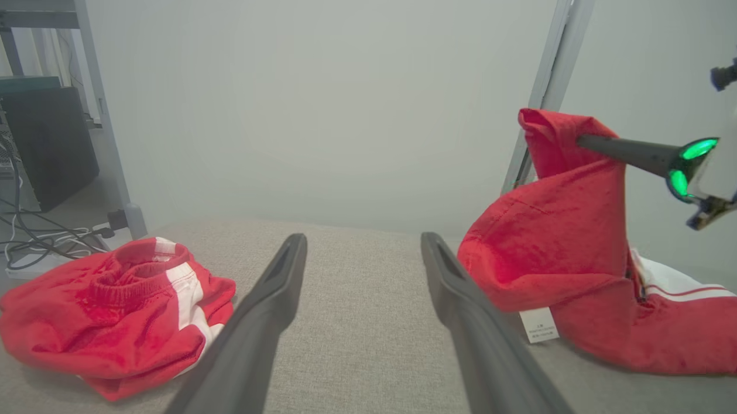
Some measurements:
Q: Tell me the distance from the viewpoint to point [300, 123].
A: 639 millimeters
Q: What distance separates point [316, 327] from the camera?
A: 264 millimeters
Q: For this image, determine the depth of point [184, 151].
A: 670 millimeters
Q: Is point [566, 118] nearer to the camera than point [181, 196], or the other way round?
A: point [566, 118]
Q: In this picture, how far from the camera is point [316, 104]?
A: 621 millimeters
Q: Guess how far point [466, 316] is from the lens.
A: 71 millimeters
